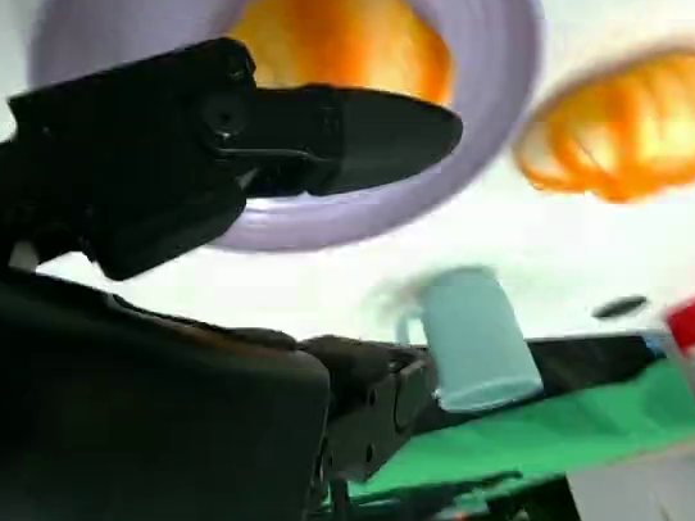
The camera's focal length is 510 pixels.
1. Find the depth of the point at x=128, y=7. Report lengths in centimetres. Leave out the unit.
18.2
2. I want to know how far the point at x=662, y=234 is from the point at x=652, y=488. Report lengths in centimetres. Leave out the unit.
218.3
3. Estimate the distance from the camera to the point at x=362, y=5. Report lengths in centimetres. Leave out the unit.
16.4
4. Which of the point at x=662, y=234 and the point at x=652, y=488 is the camera farther from?
point at x=652, y=488
5. Tell me if the point at x=500, y=257 is nearer to the camera than 20 cm. Reply YES or NO.
NO
